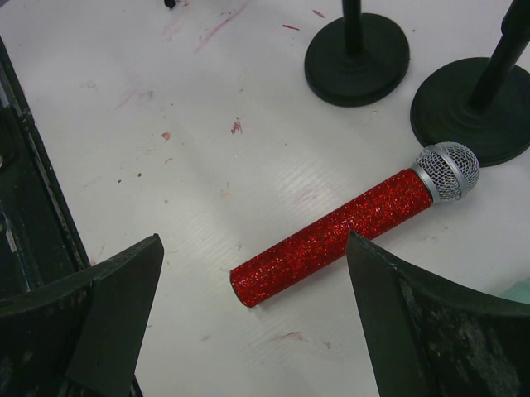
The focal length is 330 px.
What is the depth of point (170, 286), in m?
0.342
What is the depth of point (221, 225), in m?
0.346
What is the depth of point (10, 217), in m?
0.434
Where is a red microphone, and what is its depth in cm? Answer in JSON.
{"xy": [442, 174], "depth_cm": 25.4}
